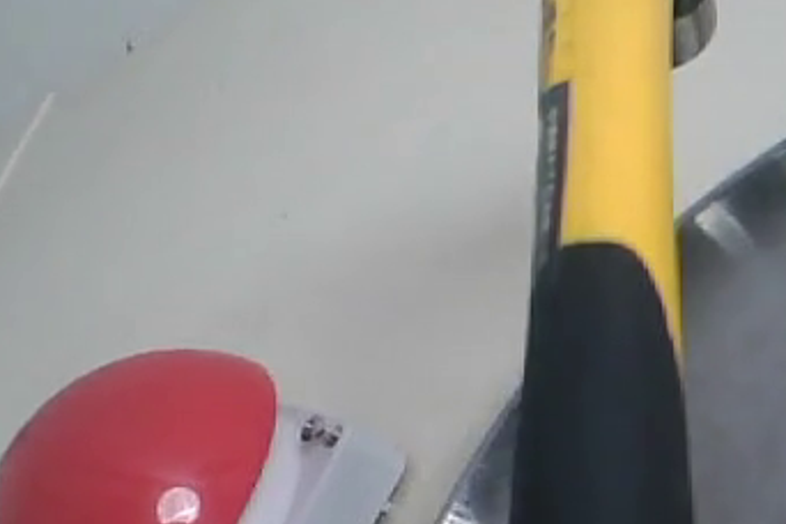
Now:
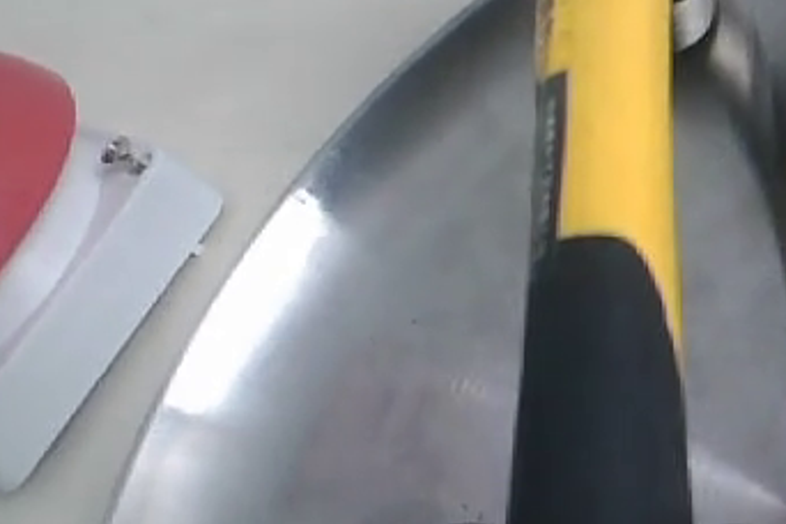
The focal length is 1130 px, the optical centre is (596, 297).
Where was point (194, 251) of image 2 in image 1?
[383, 509]
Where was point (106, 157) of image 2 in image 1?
[305, 435]
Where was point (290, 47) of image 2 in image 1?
[457, 305]
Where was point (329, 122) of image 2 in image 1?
[498, 375]
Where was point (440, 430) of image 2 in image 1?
out of view
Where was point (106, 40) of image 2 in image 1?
[293, 309]
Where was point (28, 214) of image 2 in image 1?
[242, 495]
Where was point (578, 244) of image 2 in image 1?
moved
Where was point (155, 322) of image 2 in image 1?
out of view
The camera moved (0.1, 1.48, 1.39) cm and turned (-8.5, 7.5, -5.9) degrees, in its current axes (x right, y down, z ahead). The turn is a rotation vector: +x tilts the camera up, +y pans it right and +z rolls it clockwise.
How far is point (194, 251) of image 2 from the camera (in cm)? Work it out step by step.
In image 1: (383, 509)
Lens distortion: small
Corrected for the turn = (383, 509) rotated by (8.5, -7.5, 5.9) degrees = (217, 312)
Shift in y = 312 - 251 = 61 px
Pixels from centre = 312 - 297 = 15 px
Depth = (focal length * move down - pixels from centre * move ahead) / shift = (1130 * 1.48 - 15 * 1.39) / 61 = (1672.4 - 20.85) / 61 = 1651.55 / 61 = 27.1 cm
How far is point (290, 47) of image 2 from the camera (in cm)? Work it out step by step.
In image 1: (457, 305)
Lens distortion: small
Corrected for the turn = (457, 305) rotated by (8.5, -7.5, 5.9) degrees = (310, 112)
Shift in y = 112 - 47 = 65 px
Pixels from centre = 112 - 297 = -185 px
Depth = (focal length * move down - pixels from centre * move ahead) / shift = (1130 * 1.48 - (-185) * 1.39) / 65 = (1672.4 - (-257.15)) / 65 = 1929.55 / 65 = 29.7 cm
